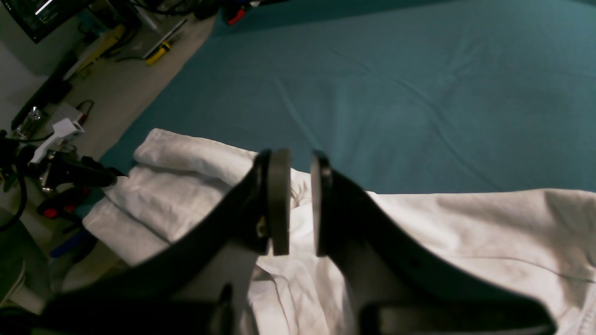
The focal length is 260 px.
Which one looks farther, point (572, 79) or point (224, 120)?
point (224, 120)

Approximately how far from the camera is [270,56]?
0.519 m

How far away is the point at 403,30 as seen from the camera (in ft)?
1.363

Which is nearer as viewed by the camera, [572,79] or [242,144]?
[572,79]

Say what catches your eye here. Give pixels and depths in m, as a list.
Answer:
- floor (138, 94): 0.676 m

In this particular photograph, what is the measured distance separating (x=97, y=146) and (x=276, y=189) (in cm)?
71.1

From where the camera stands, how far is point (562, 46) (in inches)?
11.60

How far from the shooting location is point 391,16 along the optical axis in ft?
1.456

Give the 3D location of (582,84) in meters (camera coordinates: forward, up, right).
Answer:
(0.263, 0.088, 0.299)

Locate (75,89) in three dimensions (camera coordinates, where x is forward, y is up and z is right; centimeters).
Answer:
(91.6, 28.6, -80.9)

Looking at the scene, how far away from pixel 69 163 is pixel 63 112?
61.0 centimetres

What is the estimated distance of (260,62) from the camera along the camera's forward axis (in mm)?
520

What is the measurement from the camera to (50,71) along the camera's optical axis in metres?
1.143

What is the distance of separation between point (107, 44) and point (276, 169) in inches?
51.51

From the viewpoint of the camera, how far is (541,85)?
0.282m

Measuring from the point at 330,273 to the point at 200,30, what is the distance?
75.5 centimetres

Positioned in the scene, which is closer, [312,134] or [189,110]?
[312,134]

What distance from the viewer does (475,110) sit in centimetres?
29.7
